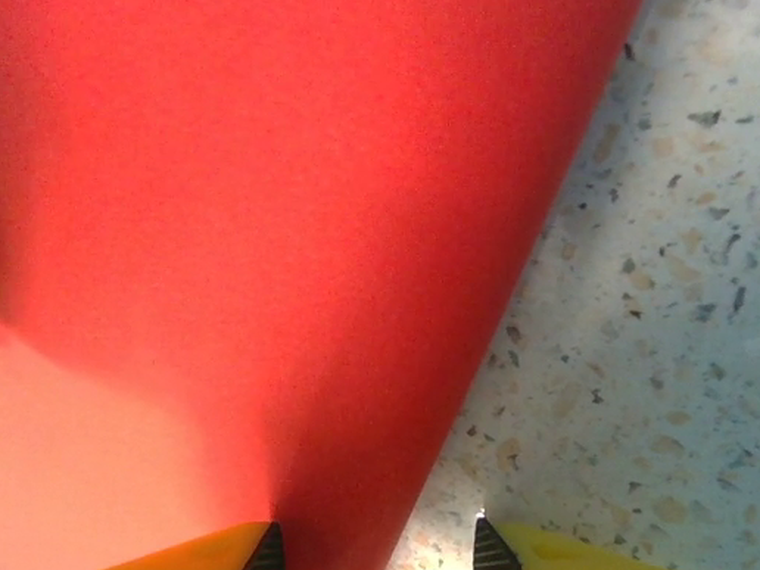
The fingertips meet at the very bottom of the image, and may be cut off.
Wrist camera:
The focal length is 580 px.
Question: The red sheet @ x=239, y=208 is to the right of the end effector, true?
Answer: no

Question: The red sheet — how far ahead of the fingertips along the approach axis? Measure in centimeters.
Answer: 2.3

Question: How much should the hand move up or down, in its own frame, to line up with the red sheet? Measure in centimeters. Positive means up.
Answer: 5.0

